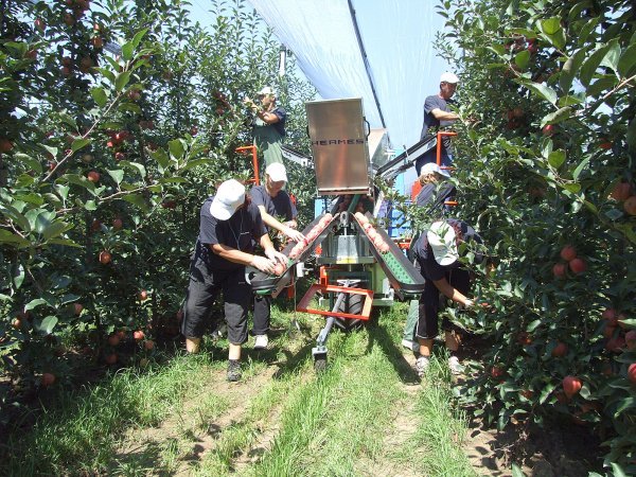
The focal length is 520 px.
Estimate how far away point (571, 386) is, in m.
2.07
